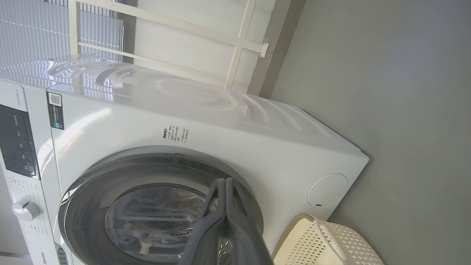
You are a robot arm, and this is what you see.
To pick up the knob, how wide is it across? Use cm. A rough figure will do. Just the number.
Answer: 4
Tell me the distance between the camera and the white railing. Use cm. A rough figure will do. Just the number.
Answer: 107
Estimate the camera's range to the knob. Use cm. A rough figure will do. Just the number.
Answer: 41
